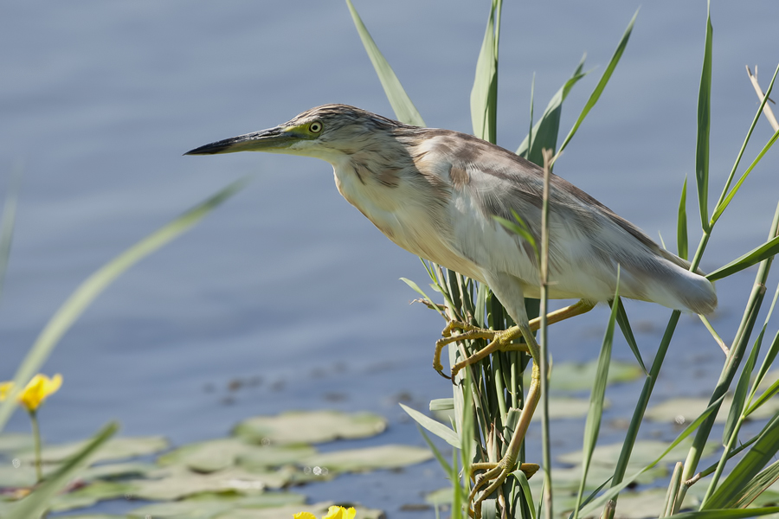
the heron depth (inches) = 31.1
